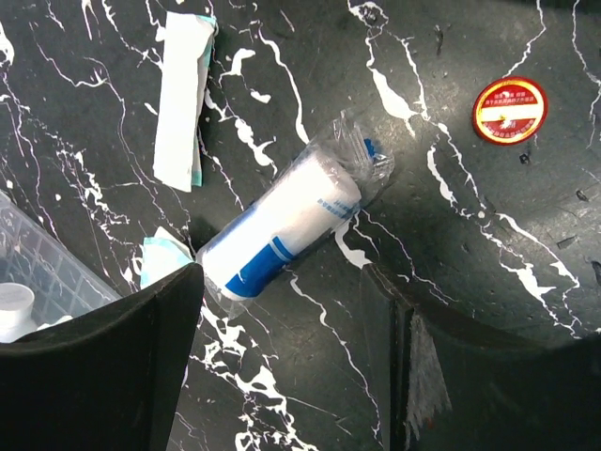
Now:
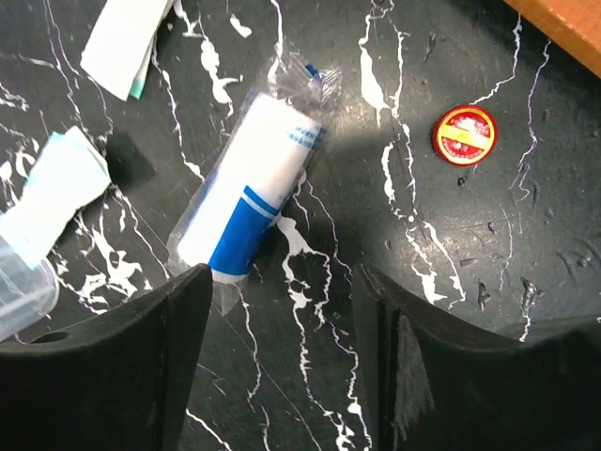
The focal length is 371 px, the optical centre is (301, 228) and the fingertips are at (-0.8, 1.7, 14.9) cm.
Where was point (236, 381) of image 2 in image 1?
[357, 420]
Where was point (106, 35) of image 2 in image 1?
[164, 146]
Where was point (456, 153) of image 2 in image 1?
[505, 133]
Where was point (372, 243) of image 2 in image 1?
[447, 251]
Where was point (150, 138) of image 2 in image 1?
[219, 215]
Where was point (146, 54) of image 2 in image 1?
[194, 150]
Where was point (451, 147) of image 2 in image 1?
[496, 128]
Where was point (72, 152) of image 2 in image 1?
[163, 248]
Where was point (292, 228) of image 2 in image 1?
[362, 258]
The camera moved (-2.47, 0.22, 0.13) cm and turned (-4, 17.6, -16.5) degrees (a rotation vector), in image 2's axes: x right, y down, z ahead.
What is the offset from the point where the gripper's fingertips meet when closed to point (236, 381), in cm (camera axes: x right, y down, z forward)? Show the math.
In image 1: (357, 420)
Lens distortion: small
Corrected for the turn = (357, 420) rotated by (4, -17.6, 16.5) degrees = (191, 384)
Shift in x = 191 - 236 = -45 px
Pixels from centre = 191 - 301 = -110 px
Depth = (focal length × move right - pixels from centre × move ahead) / shift = (371 × (-2.47) - (-110) × 0.13) / (-45) = (-916.37 - (-14.3)) / (-45) = -902.07 / (-45) = 20.0 cm
Right of the camera = (x - centre x) × depth / focal length = (236 - 301) × 20.0 / 371 = -3.5 cm
Down from the camera = (y - centre y) × depth / focal length = (381 - 228) × 20.0 / 371 = 8.2 cm
From the fingertips = (right, down, depth) - fingertips = (-3.5, 8.2, 20.0) - (-0.8, 1.7, 14.9) = (-2.7, 6.5, 5.1) cm
Between the fingers? no
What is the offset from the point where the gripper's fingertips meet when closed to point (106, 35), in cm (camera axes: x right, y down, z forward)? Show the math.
In image 1: (164, 146)
Lens distortion: small
Corrected for the turn = (164, 146) rotated by (4, -17.6, 16.5) degrees = (51, 40)
Shift in x = 51 - 106 = -55 px
Pixels from centre = 51 - 301 = -250 px
Depth = (focal length × move right - pixels from centre × move ahead) / shift = (371 × (-2.47) - (-250) × 0.13) / (-55) = (-916.37 - (-32.5)) / (-55) = -883.87 / (-55) = 16.1 cm
Right of the camera ≈ -8.6 cm
Down from the camera ≈ -8.5 cm
From the fingertips = (right, down, depth) - fingertips = (-8.6, -8.5, 16.1) - (-0.8, 1.7, 14.9) = (-7.8, -10.2, 1.2) cm
Between the fingers? no
